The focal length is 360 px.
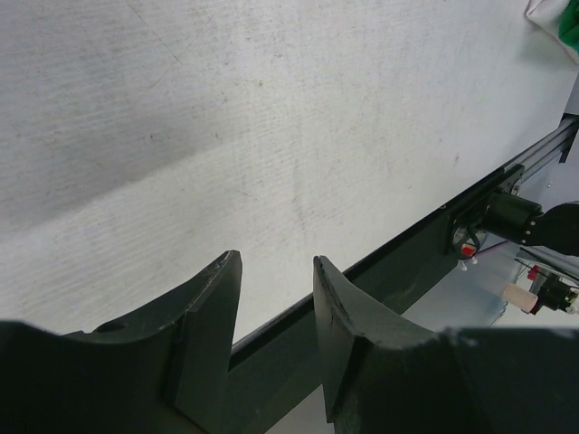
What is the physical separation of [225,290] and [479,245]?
55.2 cm

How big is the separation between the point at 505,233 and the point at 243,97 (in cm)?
43.9

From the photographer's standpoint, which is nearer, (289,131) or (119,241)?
(119,241)

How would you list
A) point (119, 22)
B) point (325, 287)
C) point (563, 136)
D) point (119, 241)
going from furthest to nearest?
1. point (563, 136)
2. point (119, 241)
3. point (119, 22)
4. point (325, 287)

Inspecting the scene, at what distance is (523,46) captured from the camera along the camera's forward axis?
0.391 metres

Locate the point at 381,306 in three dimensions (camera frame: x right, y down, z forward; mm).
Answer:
(24, 22, 91)

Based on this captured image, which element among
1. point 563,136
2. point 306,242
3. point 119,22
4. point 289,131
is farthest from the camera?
point 563,136

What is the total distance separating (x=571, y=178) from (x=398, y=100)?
617 mm

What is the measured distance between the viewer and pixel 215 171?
21.1cm

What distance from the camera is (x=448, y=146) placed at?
0.378 meters

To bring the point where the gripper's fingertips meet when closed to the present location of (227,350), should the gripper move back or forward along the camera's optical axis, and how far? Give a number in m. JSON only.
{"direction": "back", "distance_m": 0.028}

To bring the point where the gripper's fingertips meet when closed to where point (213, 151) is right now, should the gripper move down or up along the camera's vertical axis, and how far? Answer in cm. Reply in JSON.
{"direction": "up", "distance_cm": 5.7}

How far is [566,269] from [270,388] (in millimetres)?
682

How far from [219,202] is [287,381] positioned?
9.18 inches

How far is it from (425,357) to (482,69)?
40.6 centimetres

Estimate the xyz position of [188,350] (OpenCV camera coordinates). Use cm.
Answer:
(-2.1, 2.8, 7.6)

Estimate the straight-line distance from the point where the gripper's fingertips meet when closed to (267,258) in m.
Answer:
0.123

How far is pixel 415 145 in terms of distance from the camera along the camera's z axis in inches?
13.29

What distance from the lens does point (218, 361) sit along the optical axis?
0.108 m

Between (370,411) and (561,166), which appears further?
(561,166)

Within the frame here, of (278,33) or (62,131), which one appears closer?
(62,131)

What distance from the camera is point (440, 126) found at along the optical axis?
351 millimetres

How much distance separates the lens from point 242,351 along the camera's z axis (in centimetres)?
30.5

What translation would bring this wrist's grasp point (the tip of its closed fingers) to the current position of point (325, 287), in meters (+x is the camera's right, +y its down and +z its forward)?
(0.016, 0.002, -0.044)

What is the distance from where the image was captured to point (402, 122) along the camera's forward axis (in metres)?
0.309

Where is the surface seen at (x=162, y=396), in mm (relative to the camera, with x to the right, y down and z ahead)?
(-22, 31, 62)

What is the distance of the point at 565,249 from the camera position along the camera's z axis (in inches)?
16.81
